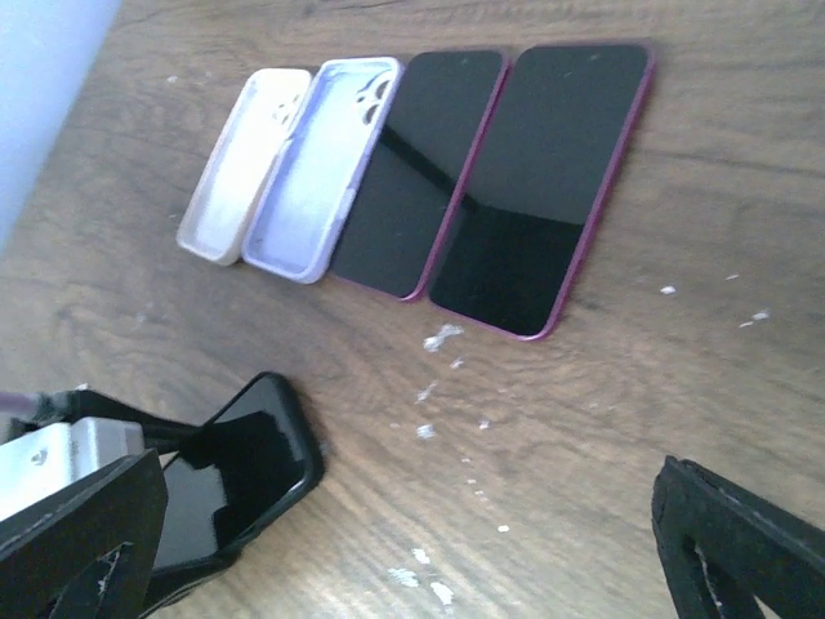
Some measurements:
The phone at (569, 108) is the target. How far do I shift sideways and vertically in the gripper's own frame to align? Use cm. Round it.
7 right; 6 up
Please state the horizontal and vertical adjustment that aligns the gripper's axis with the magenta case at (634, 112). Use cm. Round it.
10 right; 6 up
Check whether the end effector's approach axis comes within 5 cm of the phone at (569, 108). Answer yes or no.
no
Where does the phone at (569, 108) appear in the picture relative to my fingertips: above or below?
above
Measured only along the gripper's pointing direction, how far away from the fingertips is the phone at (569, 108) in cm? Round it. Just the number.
19
